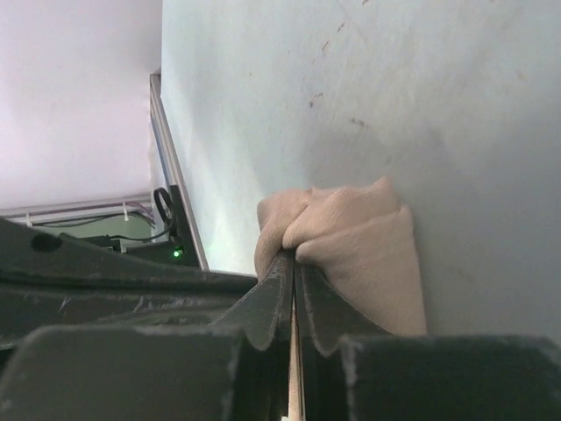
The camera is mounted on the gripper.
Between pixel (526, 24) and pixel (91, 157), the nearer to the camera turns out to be pixel (526, 24).
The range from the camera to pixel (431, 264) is 104 mm.
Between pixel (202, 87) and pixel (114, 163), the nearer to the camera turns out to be pixel (202, 87).
